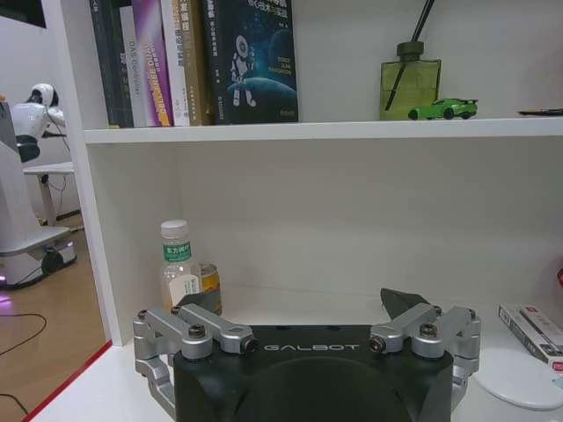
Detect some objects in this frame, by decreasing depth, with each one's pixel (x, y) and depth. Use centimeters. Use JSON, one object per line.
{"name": "white robot", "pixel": [30, 251], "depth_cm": 248.4}
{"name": "green glass diffuser bottle", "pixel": [409, 83], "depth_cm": 54.9}
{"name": "clear plastic bottle", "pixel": [179, 271], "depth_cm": 52.5}
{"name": "white small box", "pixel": [539, 335], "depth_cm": 52.0}
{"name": "white book", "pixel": [137, 80], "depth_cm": 51.0}
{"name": "dark blue book", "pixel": [251, 52], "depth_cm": 50.5}
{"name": "white robot", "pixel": [243, 61], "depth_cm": 49.0}
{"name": "purple book", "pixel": [148, 21], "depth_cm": 47.5}
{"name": "white book", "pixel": [173, 40], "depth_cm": 46.5}
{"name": "white round plate", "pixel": [519, 379], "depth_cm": 46.5}
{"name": "brown book", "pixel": [192, 26], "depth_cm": 43.9}
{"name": "green toy car", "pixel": [448, 109], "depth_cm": 40.0}

